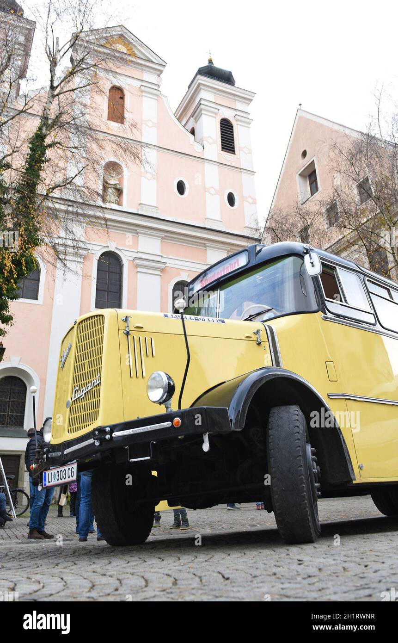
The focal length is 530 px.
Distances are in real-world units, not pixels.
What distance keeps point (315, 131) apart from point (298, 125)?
2296mm

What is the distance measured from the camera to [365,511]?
33.9ft

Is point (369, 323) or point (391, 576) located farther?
point (369, 323)

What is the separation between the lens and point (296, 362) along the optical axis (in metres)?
5.01

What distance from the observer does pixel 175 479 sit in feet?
16.1

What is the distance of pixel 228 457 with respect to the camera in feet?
15.4

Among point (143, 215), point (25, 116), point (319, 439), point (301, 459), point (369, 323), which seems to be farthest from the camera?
point (143, 215)

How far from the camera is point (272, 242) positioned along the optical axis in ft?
69.7

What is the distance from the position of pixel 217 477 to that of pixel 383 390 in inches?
90.9

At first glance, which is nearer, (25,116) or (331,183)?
(25,116)

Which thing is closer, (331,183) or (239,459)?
(239,459)

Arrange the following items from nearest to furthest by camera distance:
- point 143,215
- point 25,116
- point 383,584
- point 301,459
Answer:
point 383,584 < point 301,459 < point 25,116 < point 143,215

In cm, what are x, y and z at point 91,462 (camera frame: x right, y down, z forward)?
(-92, 120, 450)

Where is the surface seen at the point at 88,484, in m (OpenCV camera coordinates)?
(-1.60, 2.35, 7.61)

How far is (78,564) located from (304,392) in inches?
90.5

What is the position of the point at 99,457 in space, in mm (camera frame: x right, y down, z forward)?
(-806, 1099, 4254)

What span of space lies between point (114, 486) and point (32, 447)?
14.9 feet

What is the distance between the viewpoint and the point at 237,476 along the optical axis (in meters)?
4.58

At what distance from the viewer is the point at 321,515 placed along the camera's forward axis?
32.8 feet

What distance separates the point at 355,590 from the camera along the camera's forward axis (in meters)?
2.28

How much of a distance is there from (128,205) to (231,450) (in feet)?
66.0
